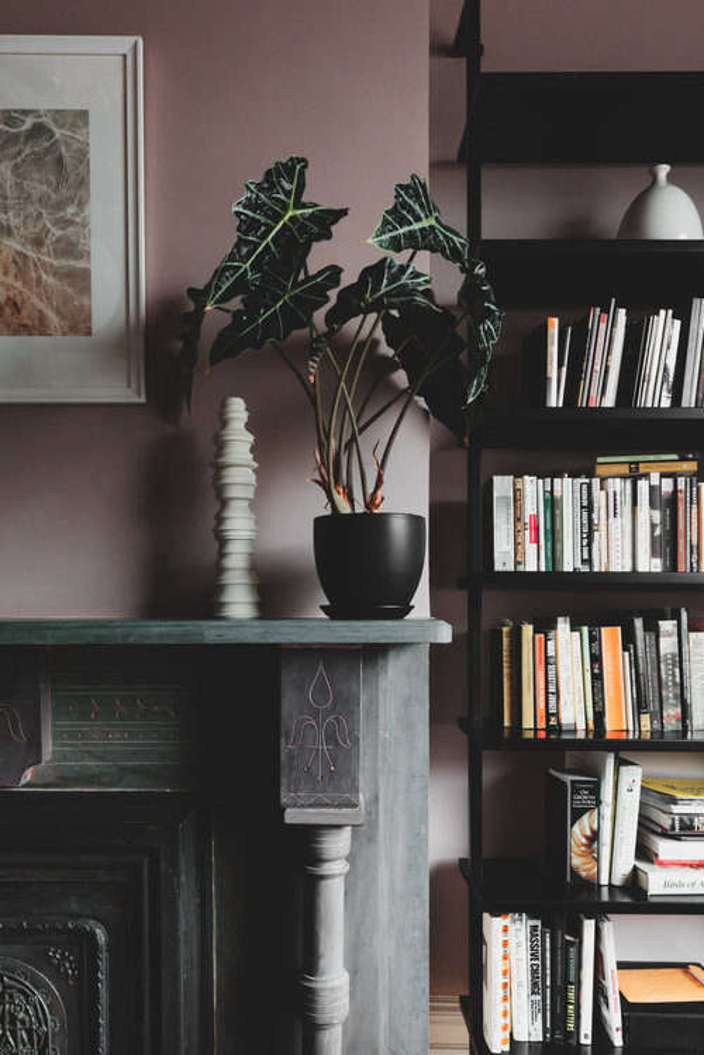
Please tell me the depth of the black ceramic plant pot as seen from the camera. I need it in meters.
Approx. 2.50m.
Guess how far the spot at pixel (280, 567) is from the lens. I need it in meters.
Approx. 2.85m.
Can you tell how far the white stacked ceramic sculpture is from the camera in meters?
Approx. 2.66m.
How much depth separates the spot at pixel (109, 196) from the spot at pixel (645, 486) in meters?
Approx. 0.49m.
